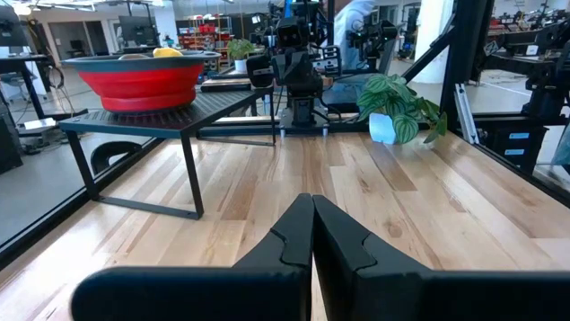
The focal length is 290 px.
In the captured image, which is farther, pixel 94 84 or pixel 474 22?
pixel 474 22

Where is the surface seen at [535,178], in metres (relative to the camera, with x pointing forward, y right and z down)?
(0.474, 0.415, 0.030)

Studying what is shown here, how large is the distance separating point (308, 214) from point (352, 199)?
15.04 inches

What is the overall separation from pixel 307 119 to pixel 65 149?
367.2 cm

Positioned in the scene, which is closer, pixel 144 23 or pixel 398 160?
pixel 398 160

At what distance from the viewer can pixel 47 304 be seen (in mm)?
294

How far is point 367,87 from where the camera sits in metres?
0.64

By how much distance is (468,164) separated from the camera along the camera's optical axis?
1.784 feet

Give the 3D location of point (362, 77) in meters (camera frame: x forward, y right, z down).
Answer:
(1.896, 0.504, -0.539)

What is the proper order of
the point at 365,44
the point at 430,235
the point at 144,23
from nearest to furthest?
the point at 430,235, the point at 365,44, the point at 144,23

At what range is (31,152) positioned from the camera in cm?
327.3

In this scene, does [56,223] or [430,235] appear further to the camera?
[56,223]

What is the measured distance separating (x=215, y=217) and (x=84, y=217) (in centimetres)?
20.5

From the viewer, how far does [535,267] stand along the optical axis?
303 millimetres

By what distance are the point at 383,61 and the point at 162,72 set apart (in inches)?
66.45

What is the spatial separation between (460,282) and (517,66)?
995mm

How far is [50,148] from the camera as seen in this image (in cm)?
341.2

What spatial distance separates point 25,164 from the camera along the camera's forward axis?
302.0 cm

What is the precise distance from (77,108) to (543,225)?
524.8 cm

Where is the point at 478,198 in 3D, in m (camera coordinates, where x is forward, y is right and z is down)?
(0.433, 0.292, 0.057)

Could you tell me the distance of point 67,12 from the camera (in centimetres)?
451.9

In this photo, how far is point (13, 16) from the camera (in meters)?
3.49

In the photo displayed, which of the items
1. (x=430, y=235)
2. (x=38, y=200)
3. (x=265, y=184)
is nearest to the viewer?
(x=430, y=235)
